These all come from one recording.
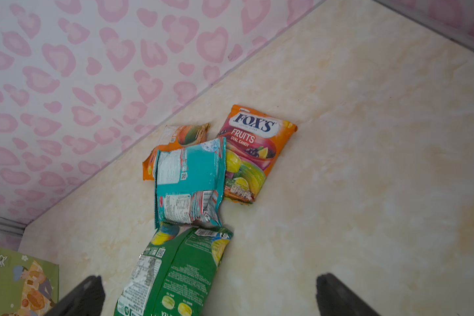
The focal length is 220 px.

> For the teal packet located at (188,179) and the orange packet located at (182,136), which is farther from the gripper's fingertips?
orange packet
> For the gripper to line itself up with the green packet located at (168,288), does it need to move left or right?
left
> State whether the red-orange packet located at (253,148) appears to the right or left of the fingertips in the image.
right
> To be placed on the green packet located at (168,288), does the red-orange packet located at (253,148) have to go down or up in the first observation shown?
down
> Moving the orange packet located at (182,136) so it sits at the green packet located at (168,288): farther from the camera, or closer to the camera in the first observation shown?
closer
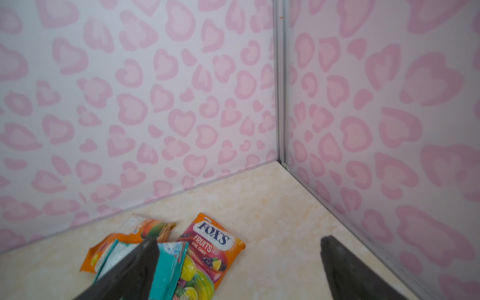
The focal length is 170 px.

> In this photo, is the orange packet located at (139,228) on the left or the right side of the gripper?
left
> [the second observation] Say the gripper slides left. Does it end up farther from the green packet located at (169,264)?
nope
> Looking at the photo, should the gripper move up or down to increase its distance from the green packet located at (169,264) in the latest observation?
up
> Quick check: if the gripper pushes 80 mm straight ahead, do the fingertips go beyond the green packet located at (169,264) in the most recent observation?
nope
